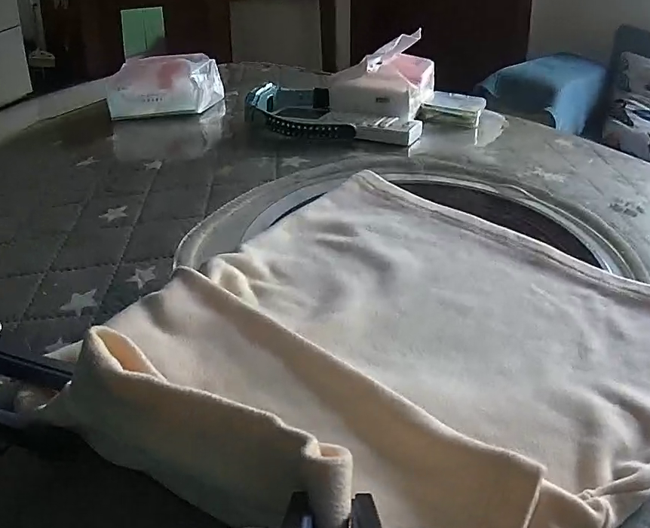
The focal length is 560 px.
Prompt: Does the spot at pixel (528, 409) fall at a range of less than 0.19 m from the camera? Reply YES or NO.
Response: NO

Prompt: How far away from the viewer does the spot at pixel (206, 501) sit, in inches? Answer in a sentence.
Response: The camera sees the spot at pixel (206, 501) at a depth of 6.6 in.

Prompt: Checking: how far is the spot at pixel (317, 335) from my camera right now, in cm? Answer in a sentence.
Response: Seen from the camera, the spot at pixel (317, 335) lies at a depth of 29.1 cm.

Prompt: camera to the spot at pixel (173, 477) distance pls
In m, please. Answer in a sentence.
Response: The spot at pixel (173, 477) has a depth from the camera of 0.176 m.

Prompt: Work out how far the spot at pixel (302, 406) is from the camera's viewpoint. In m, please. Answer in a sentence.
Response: From the lens, the spot at pixel (302, 406) is about 0.232 m away.

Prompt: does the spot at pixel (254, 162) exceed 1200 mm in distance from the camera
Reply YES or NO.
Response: NO

